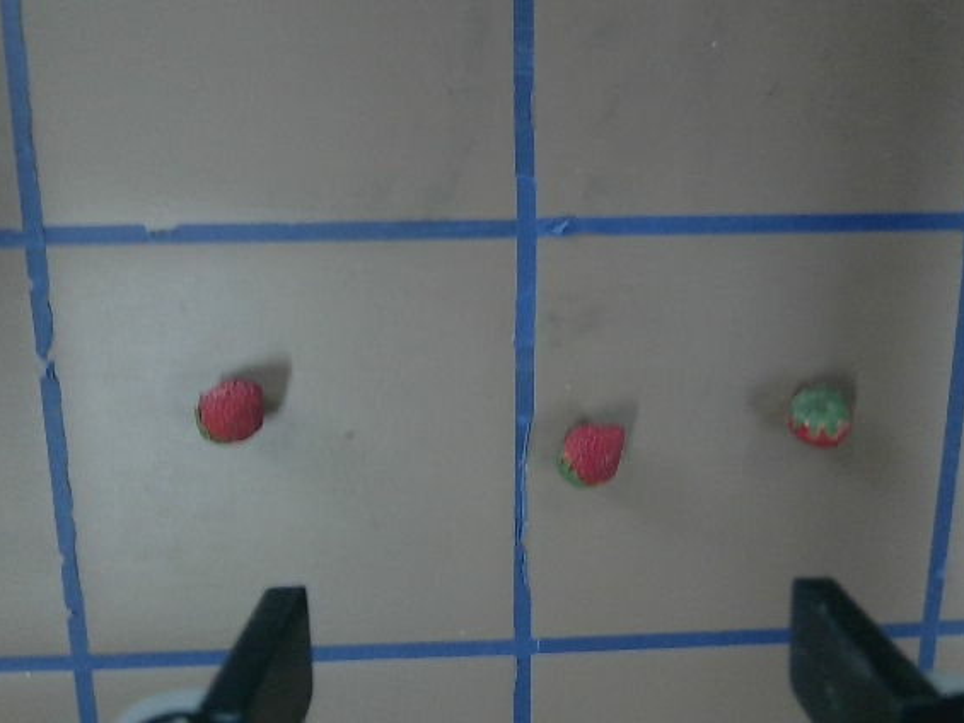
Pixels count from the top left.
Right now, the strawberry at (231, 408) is 10.3 inches from the gripper tips.
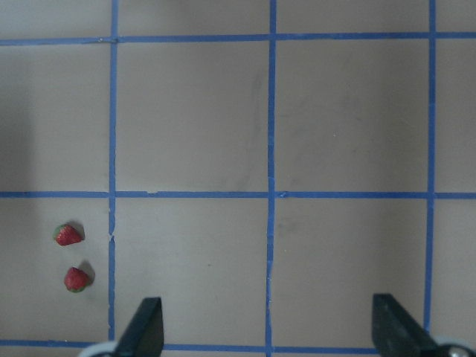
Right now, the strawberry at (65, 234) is 17.4 inches from the gripper tips.
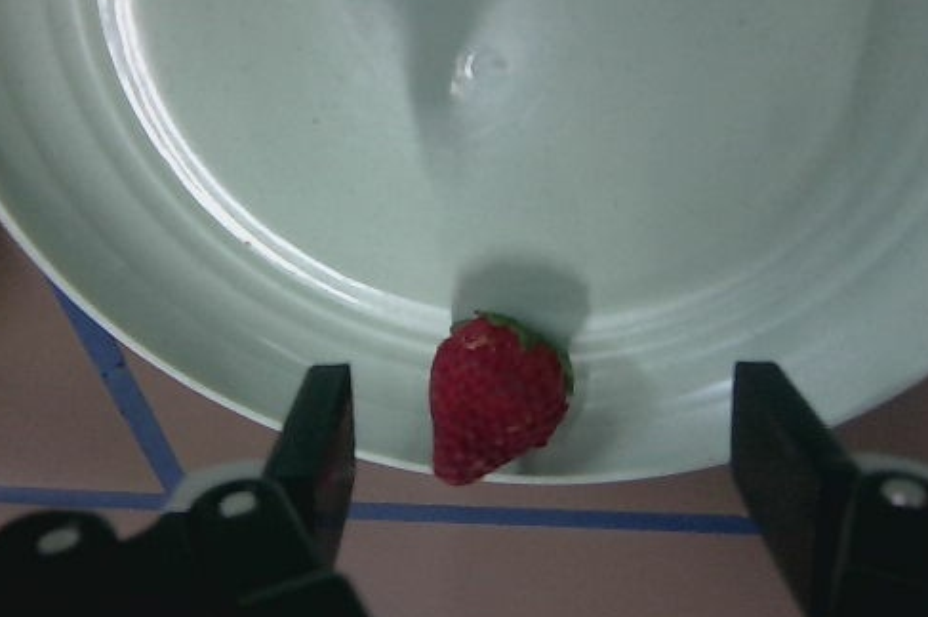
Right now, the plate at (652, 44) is 2.6 inches from the gripper tips.
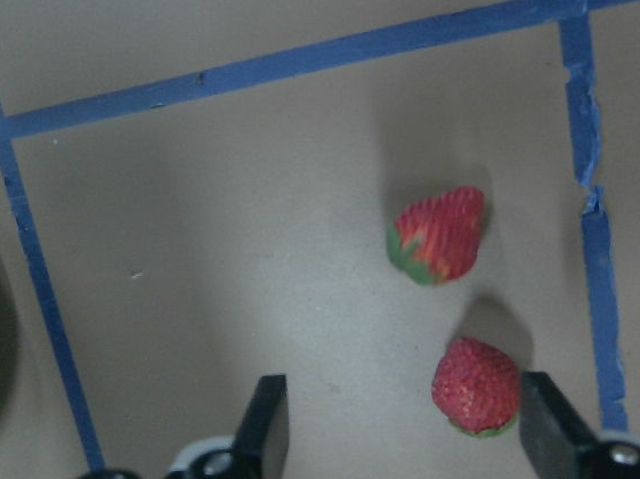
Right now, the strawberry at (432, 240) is 2.1 inches from the gripper tips.
